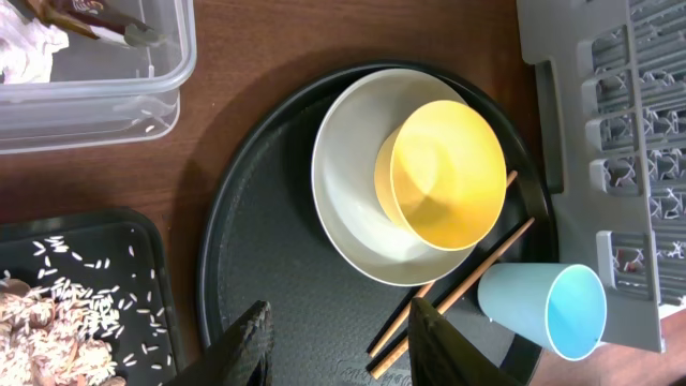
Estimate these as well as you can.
Operator: If crop_x is updated from the blue cup at x=541, y=298's center x to the tissue at x=32, y=41's center x, does the crop move toward the left or right?
Robot: left
Operator: Suppose the image is mirrored so that its left and right trade places. Is the tissue at x=32, y=41 then on the right or left side?
Robot: right
Operator: When handing tools across in bottom-to-top image order, which of the tissue at x=32, y=41 or the blue cup at x=541, y=298 passes over first?
Robot: the blue cup
